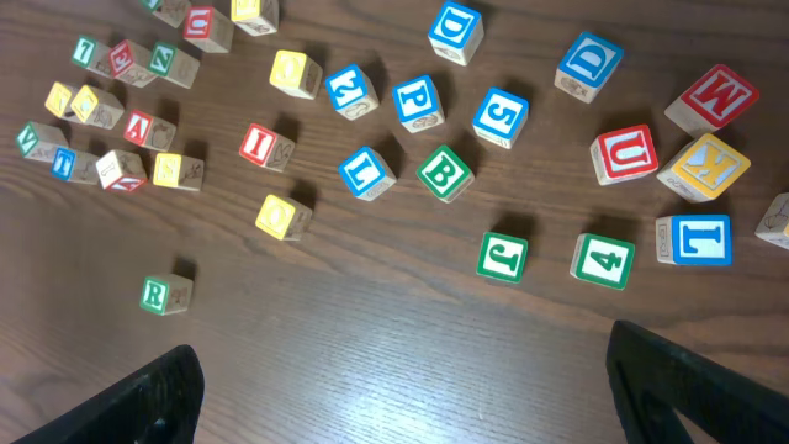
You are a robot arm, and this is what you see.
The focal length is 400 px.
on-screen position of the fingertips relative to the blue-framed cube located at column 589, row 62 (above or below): Below.
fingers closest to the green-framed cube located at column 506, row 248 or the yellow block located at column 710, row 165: The green-framed cube.
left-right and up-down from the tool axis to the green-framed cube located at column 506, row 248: 7.8 centimeters right and 6.0 centimeters down.
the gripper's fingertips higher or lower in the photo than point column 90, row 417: Higher.
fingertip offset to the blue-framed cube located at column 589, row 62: 13.1 centimeters right, 5.7 centimeters up and 21.2 centimeters forward.
